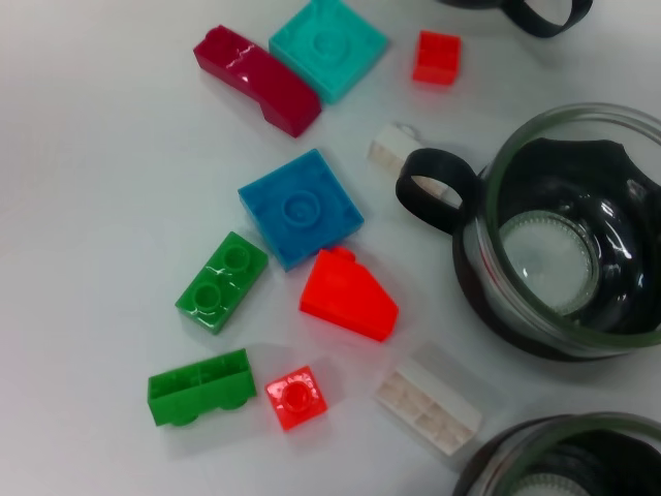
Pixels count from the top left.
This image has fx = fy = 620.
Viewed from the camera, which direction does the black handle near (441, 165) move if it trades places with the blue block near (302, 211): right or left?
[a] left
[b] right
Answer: [a]
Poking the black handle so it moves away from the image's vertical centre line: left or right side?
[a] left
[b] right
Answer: [a]
